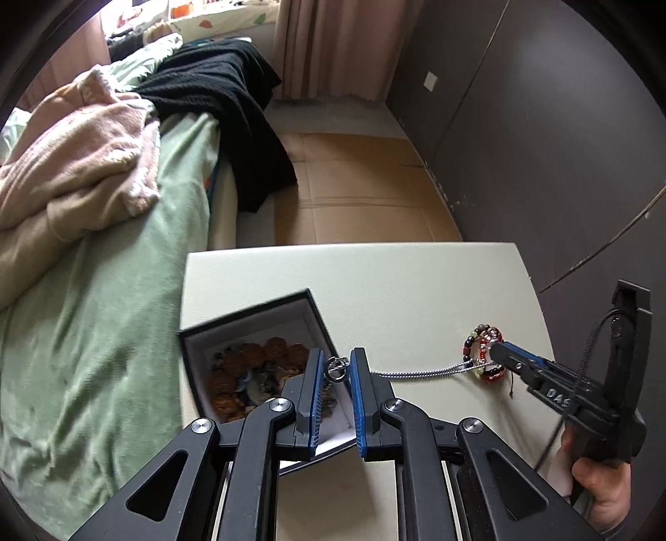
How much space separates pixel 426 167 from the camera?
3.409 ft

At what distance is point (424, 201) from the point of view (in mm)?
937

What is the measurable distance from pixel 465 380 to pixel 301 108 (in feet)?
4.74

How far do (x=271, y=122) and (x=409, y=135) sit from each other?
70.9 centimetres

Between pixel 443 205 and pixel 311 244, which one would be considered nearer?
pixel 311 244

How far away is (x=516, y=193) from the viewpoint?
0.59m

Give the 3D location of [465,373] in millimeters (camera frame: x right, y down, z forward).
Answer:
(133, 86, 228)

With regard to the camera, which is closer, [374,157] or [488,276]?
[488,276]

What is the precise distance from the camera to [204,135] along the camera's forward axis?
34.8 centimetres

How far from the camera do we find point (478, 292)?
0.27 metres

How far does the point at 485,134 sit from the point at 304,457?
97.1cm

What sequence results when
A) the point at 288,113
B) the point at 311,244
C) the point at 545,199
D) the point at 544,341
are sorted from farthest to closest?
the point at 288,113, the point at 311,244, the point at 545,199, the point at 544,341

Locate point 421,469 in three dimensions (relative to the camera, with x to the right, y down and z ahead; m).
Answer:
(0.022, 0.045, 0.050)

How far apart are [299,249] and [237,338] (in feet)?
0.38

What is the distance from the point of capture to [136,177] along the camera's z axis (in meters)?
0.24

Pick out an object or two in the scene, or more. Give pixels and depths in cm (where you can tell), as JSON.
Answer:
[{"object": "black box", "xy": [249, 316], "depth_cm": 17.3}, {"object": "silver chain", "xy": [416, 373]}, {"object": "bench", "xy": [416, 291], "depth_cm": 25.9}]

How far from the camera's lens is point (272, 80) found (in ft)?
2.42

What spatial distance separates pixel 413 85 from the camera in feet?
3.13
